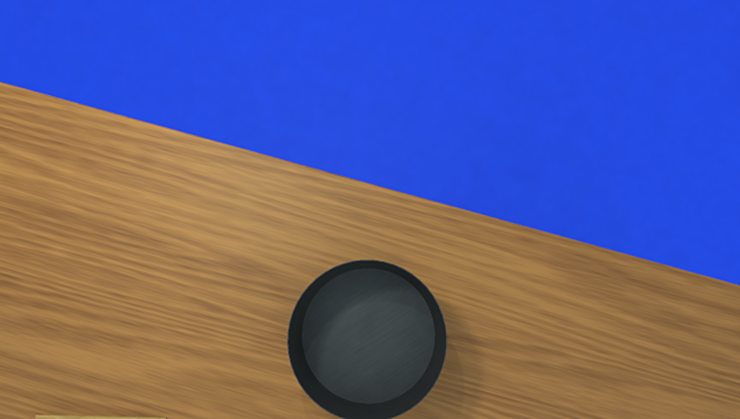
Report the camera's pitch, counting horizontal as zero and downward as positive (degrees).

82

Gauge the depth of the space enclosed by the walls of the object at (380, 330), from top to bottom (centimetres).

8.1

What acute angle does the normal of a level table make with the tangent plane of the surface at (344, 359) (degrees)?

90

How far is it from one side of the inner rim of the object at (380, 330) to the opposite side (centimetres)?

20.5

